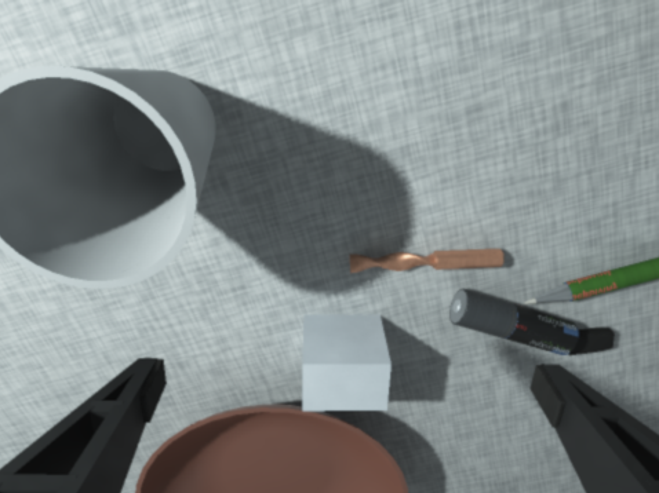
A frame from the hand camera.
Find which of the block and the plug is closer to the robot's fingertips.
[A] the plug [B] the block
=> B
Find which of the bowl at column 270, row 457 and the battery is closer to the robot's fingertips.
[A] the bowl [B] the battery
=> B
Find which of the marker and the drill bit is closer to the robot's fingertips.
[A] the marker [B] the drill bit
=> B
how far left right up down to get on point column 148, row 156
[A] left by 9.2 cm; up by 2.1 cm [B] left by 9.2 cm; down by 2.1 cm [C] right by 9.2 cm; down by 2.1 cm [D] right by 9.2 cm; up by 2.1 cm
=> A
Is point column 469, row 197 located on the left relative to the gripper in this image?
[A] No [B] Yes
=> A
In the end effector's frame, where vertically is point column 116, row 189 compared with the gripper's line of pointing?
=> up by 1.4 cm
distance left right from fingers to point column 116, row 189?
[A] right by 9.7 cm [B] left by 9.7 cm
=> B
